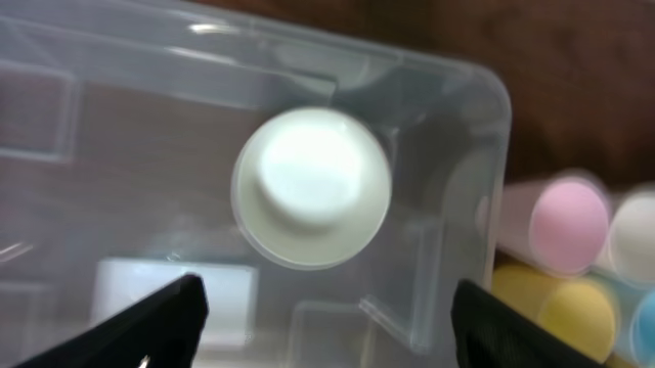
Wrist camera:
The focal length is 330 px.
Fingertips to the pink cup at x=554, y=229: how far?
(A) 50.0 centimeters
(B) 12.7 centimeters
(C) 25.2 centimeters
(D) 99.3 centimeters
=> C
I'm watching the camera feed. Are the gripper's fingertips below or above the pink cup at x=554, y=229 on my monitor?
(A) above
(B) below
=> B
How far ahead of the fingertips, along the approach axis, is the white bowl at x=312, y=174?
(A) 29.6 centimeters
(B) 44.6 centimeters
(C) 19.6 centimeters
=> C
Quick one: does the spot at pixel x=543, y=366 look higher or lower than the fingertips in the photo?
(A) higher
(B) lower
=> B
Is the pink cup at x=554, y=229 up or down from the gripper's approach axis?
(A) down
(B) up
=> A
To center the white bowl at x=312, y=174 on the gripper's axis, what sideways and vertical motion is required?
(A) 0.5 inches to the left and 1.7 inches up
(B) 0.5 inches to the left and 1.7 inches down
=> B
